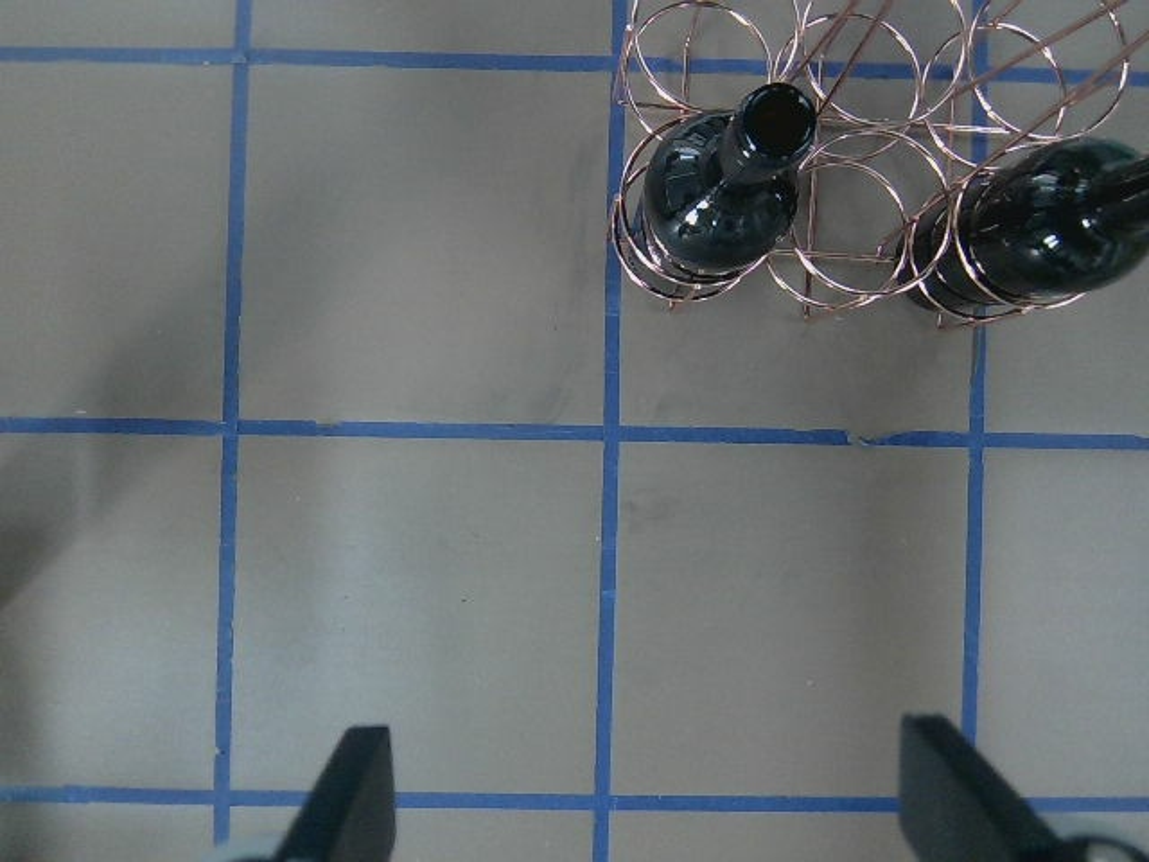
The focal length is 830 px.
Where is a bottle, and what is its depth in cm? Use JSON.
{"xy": [720, 193], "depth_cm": 35.0}
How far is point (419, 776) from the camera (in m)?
0.535
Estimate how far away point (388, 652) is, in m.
0.534
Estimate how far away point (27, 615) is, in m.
0.530
